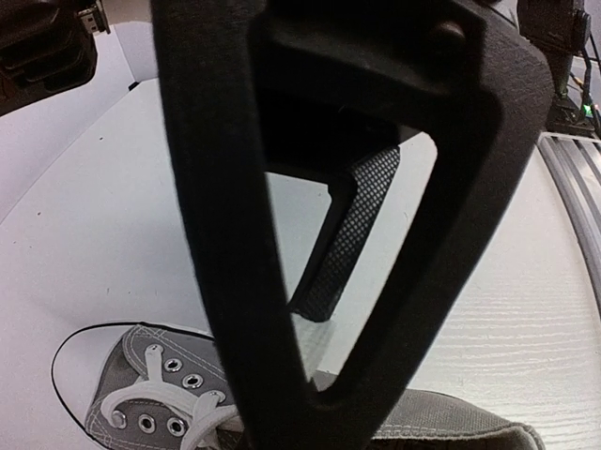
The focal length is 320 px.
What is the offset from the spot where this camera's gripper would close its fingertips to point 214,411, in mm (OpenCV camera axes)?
(-29, 18, 7)

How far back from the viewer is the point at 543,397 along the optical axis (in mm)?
123

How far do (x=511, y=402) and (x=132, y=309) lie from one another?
0.260m

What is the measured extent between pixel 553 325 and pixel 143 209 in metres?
0.359

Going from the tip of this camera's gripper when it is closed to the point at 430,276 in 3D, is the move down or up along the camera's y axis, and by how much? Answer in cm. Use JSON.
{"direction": "up", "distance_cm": 4.4}

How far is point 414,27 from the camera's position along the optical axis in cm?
3.9

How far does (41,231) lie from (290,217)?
31.5 centimetres

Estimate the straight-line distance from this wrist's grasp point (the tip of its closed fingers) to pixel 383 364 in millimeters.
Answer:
61

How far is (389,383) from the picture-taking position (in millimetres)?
43

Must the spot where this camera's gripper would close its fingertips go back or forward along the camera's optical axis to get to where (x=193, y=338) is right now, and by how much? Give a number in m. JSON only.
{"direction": "forward", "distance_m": 0.065}

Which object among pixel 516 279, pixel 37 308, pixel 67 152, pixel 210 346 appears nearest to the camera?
pixel 210 346

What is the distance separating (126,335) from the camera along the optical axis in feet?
0.510

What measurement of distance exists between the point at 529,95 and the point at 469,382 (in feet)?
0.540

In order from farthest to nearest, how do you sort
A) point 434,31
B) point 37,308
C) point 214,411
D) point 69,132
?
point 69,132, point 37,308, point 214,411, point 434,31

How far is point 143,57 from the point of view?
25.32 inches

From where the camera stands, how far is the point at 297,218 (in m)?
0.253

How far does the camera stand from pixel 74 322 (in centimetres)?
21.5

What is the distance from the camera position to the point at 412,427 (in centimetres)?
8.6

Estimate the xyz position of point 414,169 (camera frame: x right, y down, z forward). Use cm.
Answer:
(10.9, -4.5, 27.0)

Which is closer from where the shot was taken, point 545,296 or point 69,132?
point 545,296

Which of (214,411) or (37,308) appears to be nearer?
(214,411)

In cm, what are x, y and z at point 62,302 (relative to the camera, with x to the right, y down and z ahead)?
(-20.8, 7.5, 23.1)

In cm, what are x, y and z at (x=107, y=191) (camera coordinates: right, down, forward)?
(-22.0, -3.3, 33.6)

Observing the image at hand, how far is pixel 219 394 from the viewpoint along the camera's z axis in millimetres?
115

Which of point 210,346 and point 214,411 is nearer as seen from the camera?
point 214,411

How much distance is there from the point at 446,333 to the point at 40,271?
372 mm

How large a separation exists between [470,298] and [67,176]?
0.510 metres
